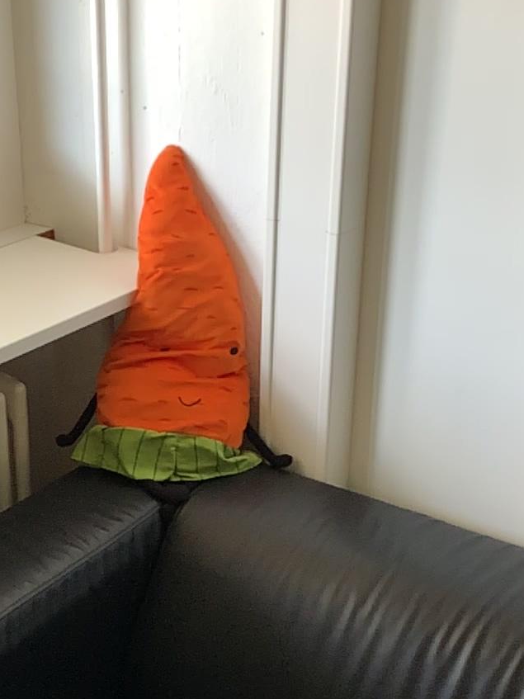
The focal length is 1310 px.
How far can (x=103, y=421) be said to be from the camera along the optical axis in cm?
197

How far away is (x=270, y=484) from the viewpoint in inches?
79.7

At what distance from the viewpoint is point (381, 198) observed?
6.19 feet

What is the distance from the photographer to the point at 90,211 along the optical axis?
2120 millimetres

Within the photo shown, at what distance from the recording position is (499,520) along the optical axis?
192 cm

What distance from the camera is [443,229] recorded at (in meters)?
1.83

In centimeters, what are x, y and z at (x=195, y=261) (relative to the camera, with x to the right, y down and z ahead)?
(-10, -13, 197)

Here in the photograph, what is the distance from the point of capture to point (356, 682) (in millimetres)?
1713

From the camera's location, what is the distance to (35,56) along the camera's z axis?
216 centimetres

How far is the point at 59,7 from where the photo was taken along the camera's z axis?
2.05 meters

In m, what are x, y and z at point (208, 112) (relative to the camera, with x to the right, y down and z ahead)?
(-0.08, -0.35, 1.98)

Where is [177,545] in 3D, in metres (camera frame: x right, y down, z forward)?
(-0.12, 0.28, 1.88)
